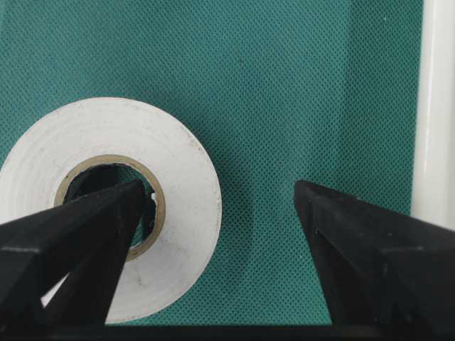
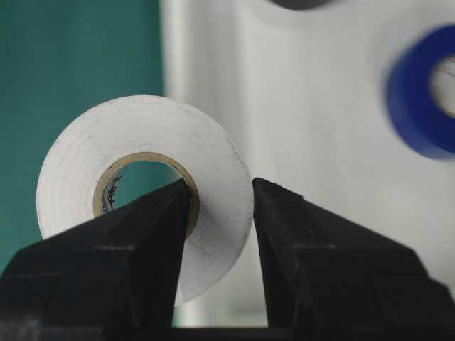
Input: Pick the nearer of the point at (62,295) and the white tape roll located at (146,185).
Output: point at (62,295)
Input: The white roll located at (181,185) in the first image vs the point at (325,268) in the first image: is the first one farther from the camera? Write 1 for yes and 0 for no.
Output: 1
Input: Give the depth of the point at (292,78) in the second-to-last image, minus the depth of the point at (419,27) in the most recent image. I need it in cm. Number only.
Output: -8.9
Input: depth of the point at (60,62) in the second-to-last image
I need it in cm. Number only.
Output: 17.4
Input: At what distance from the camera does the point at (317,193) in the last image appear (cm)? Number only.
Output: 25.0
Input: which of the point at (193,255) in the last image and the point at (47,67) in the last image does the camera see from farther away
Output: point at (47,67) in the last image
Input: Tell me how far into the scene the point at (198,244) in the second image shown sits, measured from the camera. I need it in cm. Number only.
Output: 16.1
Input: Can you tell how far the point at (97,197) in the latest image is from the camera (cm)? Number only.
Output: 15.8
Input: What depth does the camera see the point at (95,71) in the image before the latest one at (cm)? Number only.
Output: 17.5
